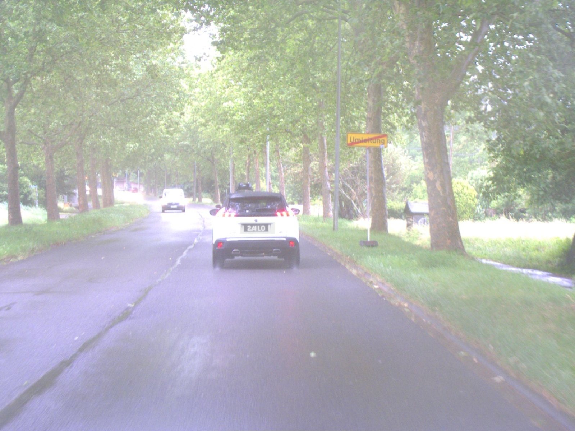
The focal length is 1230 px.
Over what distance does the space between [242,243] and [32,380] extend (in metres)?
13.7

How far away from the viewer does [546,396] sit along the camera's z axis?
29.8 feet

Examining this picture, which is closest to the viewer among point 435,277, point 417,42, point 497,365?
point 497,365

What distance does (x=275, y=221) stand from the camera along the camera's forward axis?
23.7 m

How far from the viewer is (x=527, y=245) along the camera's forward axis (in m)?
53.8

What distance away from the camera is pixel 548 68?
27.6 m

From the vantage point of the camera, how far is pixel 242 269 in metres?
24.1

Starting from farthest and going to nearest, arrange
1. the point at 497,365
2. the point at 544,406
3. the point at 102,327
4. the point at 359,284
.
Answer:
1. the point at 359,284
2. the point at 102,327
3. the point at 497,365
4. the point at 544,406

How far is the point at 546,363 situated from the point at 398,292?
8.68 meters

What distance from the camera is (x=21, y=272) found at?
78.5 feet

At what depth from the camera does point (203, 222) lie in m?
23.8

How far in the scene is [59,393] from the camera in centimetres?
918

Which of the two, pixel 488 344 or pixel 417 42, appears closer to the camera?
pixel 488 344

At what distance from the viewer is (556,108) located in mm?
28266

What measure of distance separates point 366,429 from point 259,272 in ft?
52.0

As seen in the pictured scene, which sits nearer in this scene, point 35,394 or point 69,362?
point 35,394

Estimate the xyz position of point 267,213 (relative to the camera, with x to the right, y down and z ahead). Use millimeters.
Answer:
(-381, -39, 23765)

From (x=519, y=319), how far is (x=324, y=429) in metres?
5.85

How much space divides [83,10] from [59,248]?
12.1 meters

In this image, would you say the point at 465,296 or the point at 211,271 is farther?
the point at 211,271

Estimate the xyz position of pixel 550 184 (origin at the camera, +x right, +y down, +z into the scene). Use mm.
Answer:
(7949, -946, 37146)

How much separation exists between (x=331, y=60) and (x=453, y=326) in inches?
1554

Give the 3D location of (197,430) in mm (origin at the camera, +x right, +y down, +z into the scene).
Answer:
(-589, 1395, 8045)
